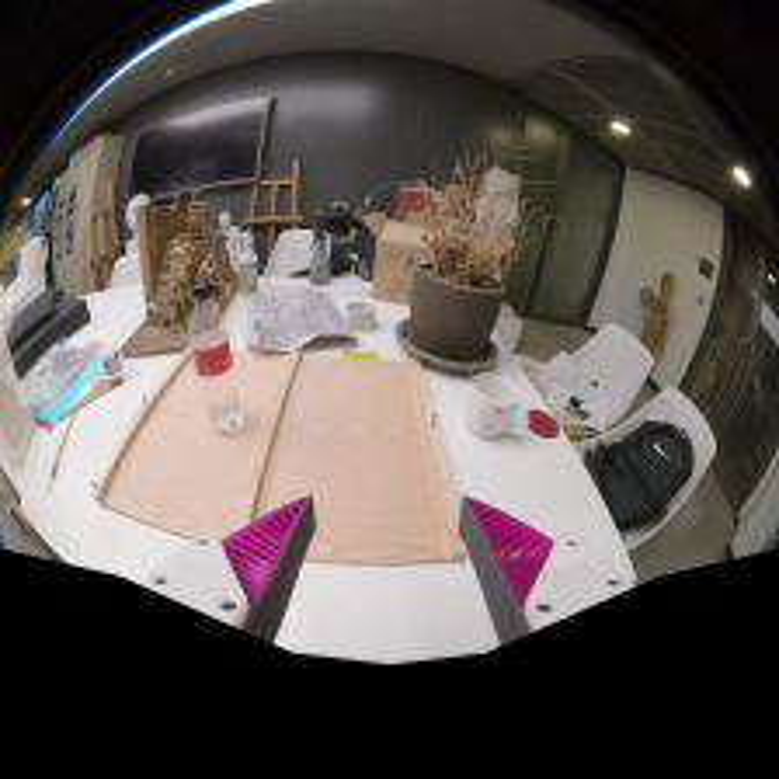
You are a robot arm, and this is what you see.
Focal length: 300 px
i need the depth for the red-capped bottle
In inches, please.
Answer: 13.7
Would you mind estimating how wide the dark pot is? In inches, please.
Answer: 7.1
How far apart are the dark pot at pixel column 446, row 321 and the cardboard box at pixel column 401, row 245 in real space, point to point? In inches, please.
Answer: 15.7
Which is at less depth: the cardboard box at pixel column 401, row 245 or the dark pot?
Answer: dark pot
